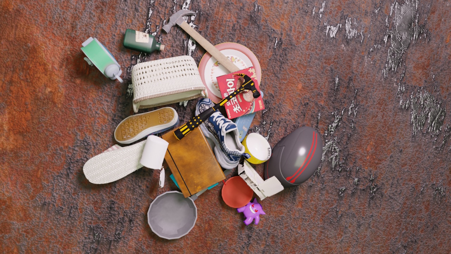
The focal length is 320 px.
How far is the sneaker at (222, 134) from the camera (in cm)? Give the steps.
Edge pixels: (201, 98), (237, 166)
Real span across the view ≈ 26.1 cm
Apparent span = √((237 - 201)² + (166 - 98)²) = 77 px
Depth = focal length · real span / apparent span = 320 · 26.1 / 77 = 108.5 cm
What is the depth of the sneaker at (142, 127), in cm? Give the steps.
Edge pixels: (114, 135), (177, 113)
Real span across the view ≈ 23.3 cm
Apparent span = √((177 - 114)² + (135 - 113)²) = 67 px
Depth = focal length · real span / apparent span = 320 · 23.3 / 67 = 111.3 cm
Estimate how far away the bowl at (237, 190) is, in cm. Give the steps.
Edge pixels: (225, 181), (246, 204)
Real span across the view ≈ 11.8 cm
Apparent span = √((246 - 225)² + (204 - 181)²) = 31 px
Depth = focal length · real span / apparent span = 320 · 11.8 / 31 = 121.8 cm
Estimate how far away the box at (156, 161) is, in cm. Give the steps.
Edge pixels: (164, 139), (159, 185)
Real span across the view ≈ 15.6 cm
Apparent span = √((164 - 159)² + (185 - 139)²) = 46 px
Depth = focal length · real span / apparent span = 320 · 15.6 / 46 = 108.5 cm
